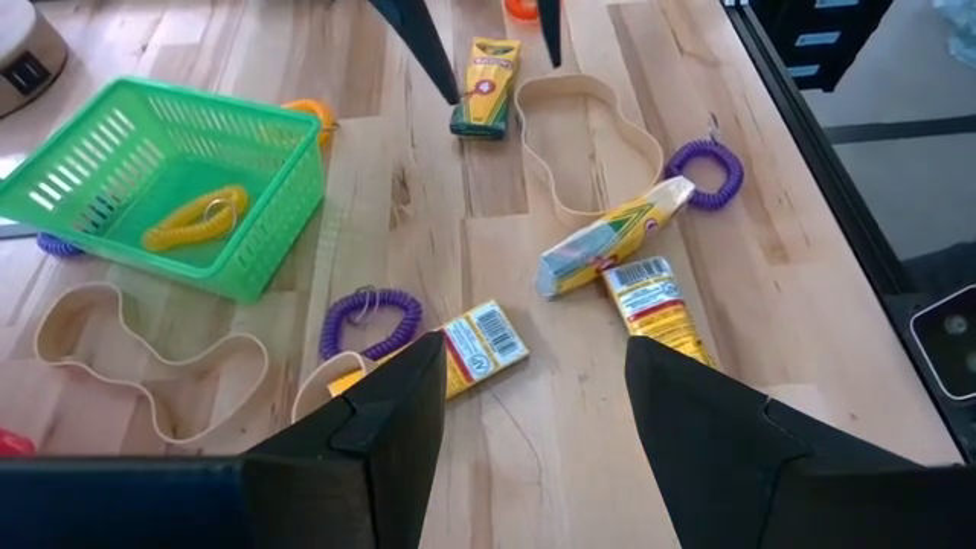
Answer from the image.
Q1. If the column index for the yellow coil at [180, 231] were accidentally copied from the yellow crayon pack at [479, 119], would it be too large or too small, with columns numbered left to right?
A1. too large

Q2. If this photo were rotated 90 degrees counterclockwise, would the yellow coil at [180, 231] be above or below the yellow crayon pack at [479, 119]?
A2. below

